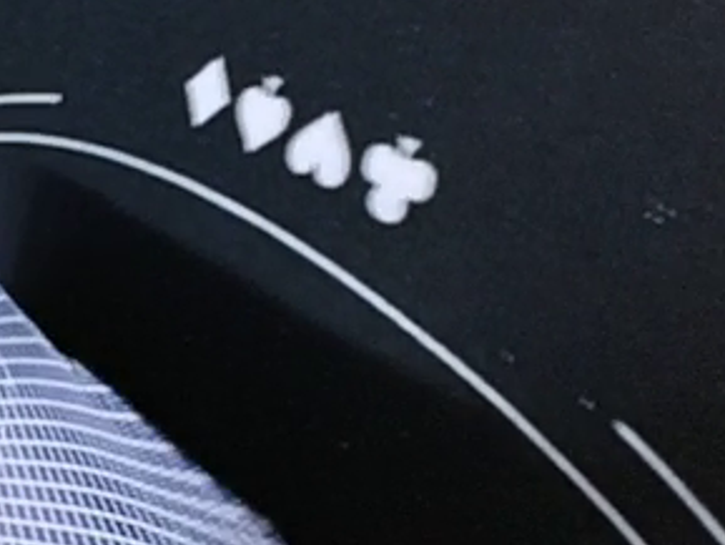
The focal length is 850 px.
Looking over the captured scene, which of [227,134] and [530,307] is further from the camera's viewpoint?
[227,134]

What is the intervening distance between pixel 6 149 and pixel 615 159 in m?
0.105

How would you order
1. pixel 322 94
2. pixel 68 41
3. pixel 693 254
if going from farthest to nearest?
1. pixel 68 41
2. pixel 322 94
3. pixel 693 254

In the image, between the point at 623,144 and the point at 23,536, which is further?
the point at 23,536

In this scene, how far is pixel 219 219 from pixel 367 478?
0.124ft

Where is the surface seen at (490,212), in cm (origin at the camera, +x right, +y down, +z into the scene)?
(1.3, -0.6, 8.7)

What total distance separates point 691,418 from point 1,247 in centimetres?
11.4

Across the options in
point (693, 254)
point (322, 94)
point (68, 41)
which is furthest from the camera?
point (68, 41)

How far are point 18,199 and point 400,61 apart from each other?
0.077 meters

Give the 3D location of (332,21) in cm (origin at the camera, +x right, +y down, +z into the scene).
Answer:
(-0.3, -3.0, 9.8)

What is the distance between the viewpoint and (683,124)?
7.5 centimetres

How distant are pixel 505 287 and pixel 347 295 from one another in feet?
0.065

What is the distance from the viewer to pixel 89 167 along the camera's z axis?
0.125m

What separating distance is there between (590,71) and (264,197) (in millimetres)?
43

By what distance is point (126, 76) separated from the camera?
0.119 m

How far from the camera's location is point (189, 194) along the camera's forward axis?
0.112 metres

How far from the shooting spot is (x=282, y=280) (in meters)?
0.102

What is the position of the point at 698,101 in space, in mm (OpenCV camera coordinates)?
(32, -15, 74)

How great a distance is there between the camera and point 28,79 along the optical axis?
0.134 metres

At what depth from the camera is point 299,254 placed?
0.101 metres

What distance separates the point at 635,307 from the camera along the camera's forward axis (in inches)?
3.07

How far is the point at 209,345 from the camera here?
0.109 meters
